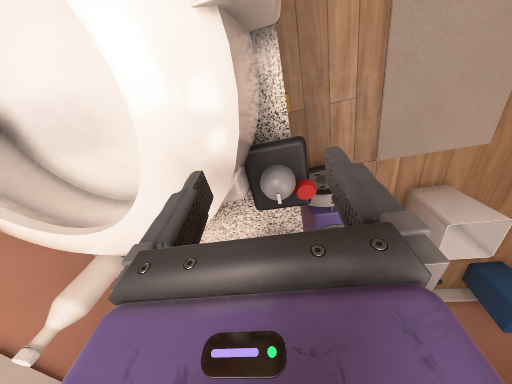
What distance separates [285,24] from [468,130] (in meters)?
1.078

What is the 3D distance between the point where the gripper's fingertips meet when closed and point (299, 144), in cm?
13.8

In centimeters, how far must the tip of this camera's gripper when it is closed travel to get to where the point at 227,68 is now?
9.1

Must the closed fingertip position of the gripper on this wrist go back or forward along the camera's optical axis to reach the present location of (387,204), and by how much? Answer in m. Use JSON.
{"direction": "back", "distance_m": 0.072}

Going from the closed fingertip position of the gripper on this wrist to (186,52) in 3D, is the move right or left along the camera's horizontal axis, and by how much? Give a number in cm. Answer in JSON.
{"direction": "left", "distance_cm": 5.6}

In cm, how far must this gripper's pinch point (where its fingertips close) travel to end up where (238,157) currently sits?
6.5

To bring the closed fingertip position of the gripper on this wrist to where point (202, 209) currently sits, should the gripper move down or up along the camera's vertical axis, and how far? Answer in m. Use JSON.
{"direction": "down", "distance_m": 0.027}

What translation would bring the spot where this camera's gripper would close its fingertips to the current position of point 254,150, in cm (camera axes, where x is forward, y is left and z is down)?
(12.7, 0.9, -4.7)

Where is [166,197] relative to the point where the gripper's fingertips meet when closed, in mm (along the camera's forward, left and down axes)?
(40, 98, 20)

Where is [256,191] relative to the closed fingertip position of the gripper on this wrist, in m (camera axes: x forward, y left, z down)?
(0.163, 0.006, 0.013)

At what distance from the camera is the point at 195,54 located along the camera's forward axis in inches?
5.46

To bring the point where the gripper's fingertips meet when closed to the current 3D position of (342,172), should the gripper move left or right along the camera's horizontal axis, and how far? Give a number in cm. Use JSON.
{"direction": "right", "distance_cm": 4.3}

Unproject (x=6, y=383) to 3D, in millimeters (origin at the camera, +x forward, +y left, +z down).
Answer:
(535, 707, 542)

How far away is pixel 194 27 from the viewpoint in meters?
0.133

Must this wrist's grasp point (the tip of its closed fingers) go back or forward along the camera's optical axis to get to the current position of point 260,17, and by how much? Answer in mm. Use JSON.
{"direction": "forward", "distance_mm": 35}

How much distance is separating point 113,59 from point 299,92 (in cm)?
100.6

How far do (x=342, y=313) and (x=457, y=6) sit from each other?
4.318 feet

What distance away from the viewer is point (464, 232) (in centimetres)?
110.6

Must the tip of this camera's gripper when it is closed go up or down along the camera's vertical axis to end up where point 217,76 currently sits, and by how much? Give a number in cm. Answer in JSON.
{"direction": "up", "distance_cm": 7.9}

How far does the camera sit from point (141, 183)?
0.183 m
